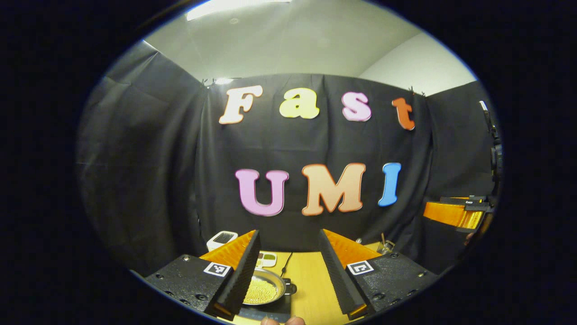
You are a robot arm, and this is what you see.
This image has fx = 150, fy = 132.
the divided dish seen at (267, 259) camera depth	64.8 centimetres
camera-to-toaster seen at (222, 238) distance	63.1 centimetres
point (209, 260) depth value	7.1 centimetres
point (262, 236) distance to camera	76.1 centimetres
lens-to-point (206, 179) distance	80.3 centimetres
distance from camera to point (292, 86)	84.3 centimetres
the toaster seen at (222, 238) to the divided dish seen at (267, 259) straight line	28.1 centimetres
